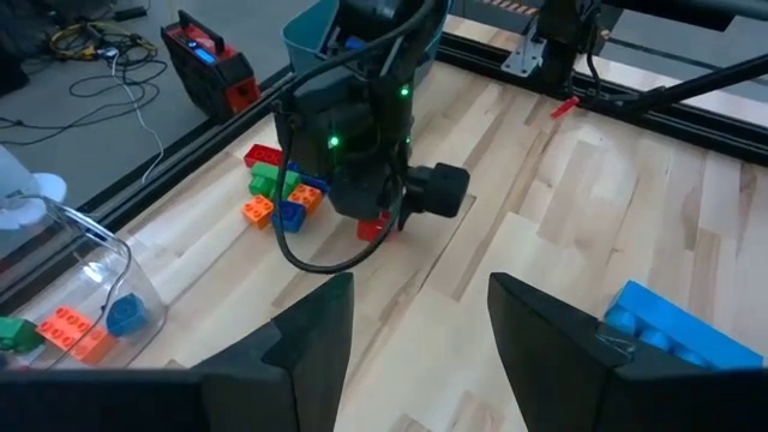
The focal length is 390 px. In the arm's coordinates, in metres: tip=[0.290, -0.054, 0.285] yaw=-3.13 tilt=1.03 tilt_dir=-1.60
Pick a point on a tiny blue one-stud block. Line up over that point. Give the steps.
Tiny blue one-stud block: at (126, 316)
Going straight down, the gripper lands: below the image
Error right in the image ≈ -0.256 m
Error up in the image ≈ 0.111 m
Image right, in the arm's axes = (cos(yaw), sin(yaw)) = (cos(-3.13), sin(-3.13)) = (-1.000, -0.012)
Image up, in the arm's axes = (-sin(yaw), cos(yaw)) = (0.012, -1.000)
Move = error right × image right + error up × image up = -0.256 × (-1.000, -0.012) + 0.111 × (0.012, -1.000) = (0.257, -0.108) m
Goal = tip + move = (0.290, -0.054) + (0.257, -0.108) = (0.547, -0.162) m
Distance to move = √(0.257² + (-0.108)²) = 0.279 m
Lined up to begin with (within 0.02 m)? 0.279 ≥ 0.02, so no
